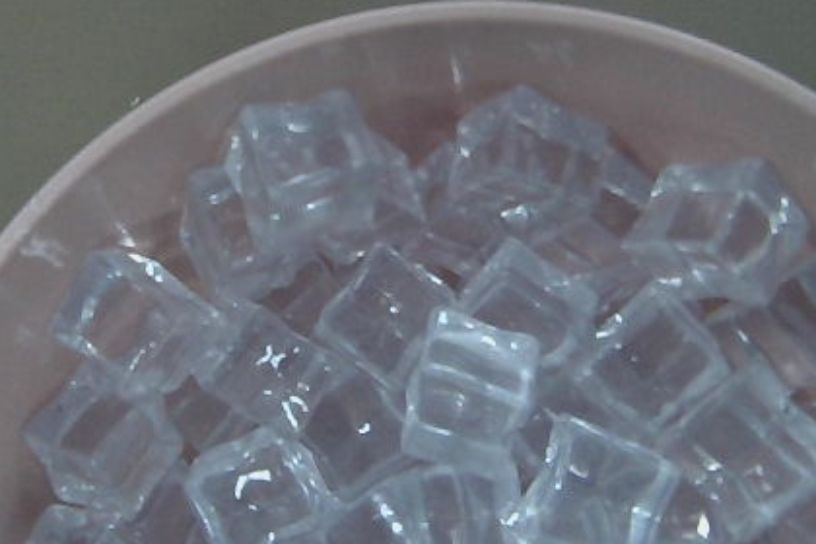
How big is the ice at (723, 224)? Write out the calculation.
Actual size ≈ 2.9 cm
Endpoints: (654, 188), (793, 261)
Size in pixels = √((793 − 654)² + (261 − 188)²) = 157 px
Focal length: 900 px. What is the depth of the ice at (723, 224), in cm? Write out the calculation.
Distance from the camera = focal length × actual size / size in pixels = 900 × 2.9 / 157 = 16.6 cm
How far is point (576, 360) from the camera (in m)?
0.18
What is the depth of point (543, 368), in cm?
18.1
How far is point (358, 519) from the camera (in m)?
0.18
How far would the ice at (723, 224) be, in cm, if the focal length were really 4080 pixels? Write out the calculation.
Distance from the camera = focal length × actual size / size in pixels = 4080 × 2.9 / 157 = 75.4 cm
